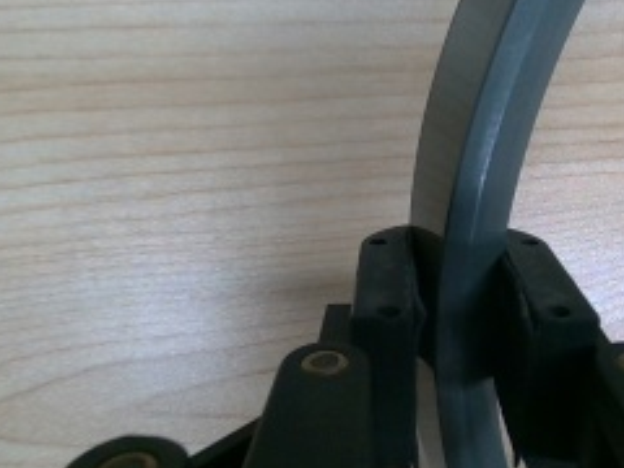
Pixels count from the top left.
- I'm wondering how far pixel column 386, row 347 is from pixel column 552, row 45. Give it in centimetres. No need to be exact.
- 5 centimeters
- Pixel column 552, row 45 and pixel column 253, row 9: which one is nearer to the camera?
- Pixel column 552, row 45
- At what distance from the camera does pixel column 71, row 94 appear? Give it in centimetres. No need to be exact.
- 13 centimeters
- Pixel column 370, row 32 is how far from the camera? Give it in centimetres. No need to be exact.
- 13 centimeters
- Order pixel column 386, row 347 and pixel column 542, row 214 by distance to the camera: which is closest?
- Pixel column 386, row 347
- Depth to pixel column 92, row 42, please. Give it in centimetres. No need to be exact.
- 13 centimeters
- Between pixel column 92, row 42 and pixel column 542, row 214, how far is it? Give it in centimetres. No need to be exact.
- 11 centimeters
